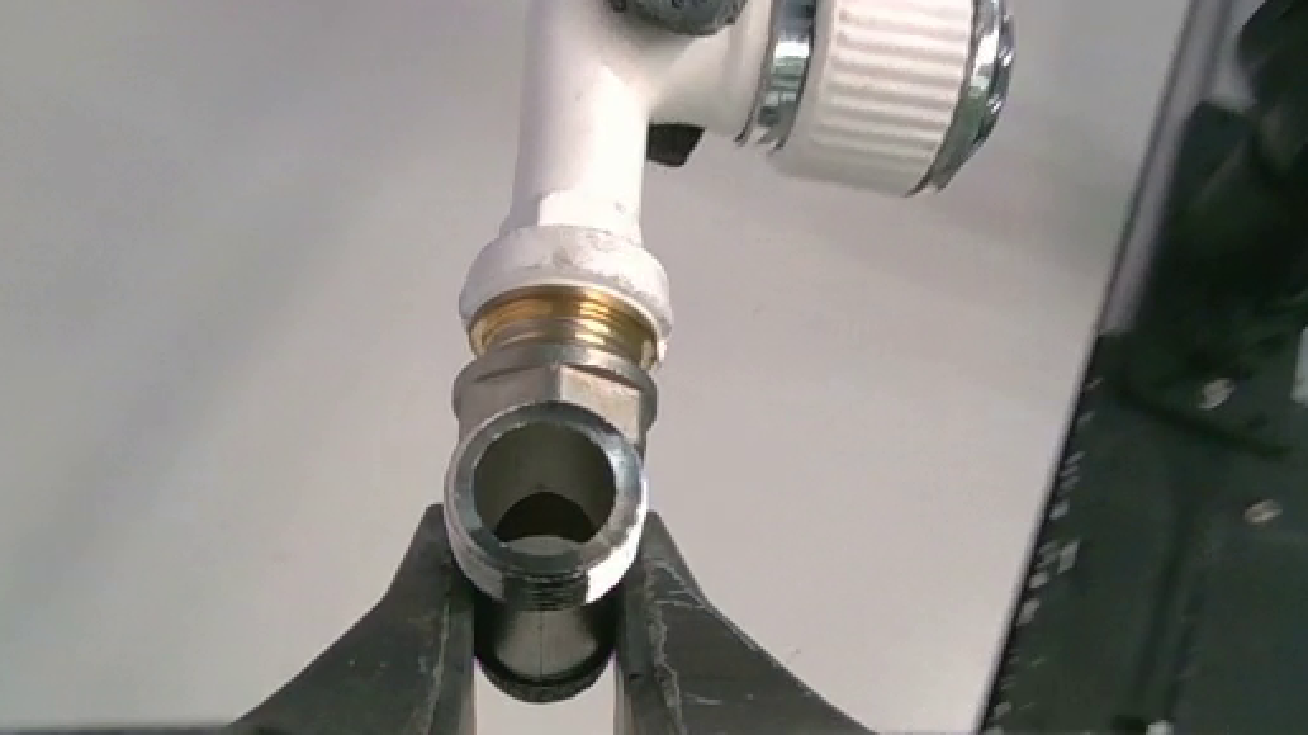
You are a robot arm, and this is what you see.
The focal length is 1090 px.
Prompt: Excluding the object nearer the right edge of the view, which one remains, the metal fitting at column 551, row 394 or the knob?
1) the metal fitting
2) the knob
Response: 1

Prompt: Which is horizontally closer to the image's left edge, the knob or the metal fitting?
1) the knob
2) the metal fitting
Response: 2

